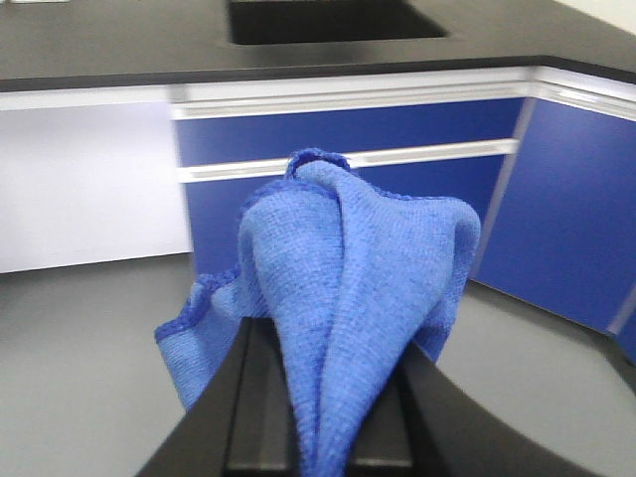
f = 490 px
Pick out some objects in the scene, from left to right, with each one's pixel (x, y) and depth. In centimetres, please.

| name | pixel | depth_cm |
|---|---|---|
| blue kitchen cabinet | [202, 141] | 101.6 |
| blue kitchen cabinet | [473, 181] | 122.8 |
| blue kitchen cabinet | [561, 240] | 123.4 |

